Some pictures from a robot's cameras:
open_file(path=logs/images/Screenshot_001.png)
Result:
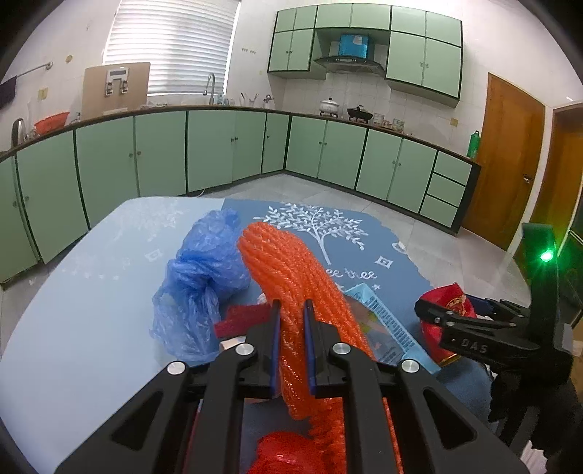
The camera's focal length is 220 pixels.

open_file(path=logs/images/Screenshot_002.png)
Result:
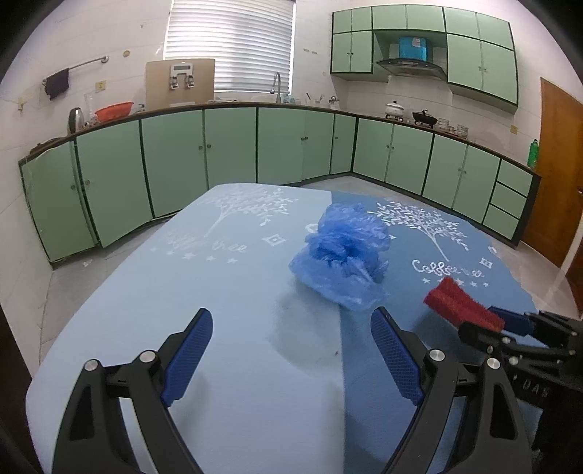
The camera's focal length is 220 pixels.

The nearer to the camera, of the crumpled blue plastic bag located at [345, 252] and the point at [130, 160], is the crumpled blue plastic bag located at [345, 252].
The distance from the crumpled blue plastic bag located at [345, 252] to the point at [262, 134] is 1.65 m.
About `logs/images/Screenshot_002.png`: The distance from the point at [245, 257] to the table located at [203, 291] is 0.07 m.
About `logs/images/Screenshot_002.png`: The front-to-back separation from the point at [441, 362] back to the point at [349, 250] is 0.14 m.
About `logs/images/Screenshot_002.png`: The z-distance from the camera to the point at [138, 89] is 1.08 m.
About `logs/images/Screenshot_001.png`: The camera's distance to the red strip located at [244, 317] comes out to 0.17 m.
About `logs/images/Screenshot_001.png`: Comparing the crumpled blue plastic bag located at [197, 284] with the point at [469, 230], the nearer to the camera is the crumpled blue plastic bag located at [197, 284].
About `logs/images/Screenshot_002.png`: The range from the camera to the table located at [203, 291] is 0.21 m.
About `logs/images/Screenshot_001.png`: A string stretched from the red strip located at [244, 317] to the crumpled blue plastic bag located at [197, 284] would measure 0.05 m.
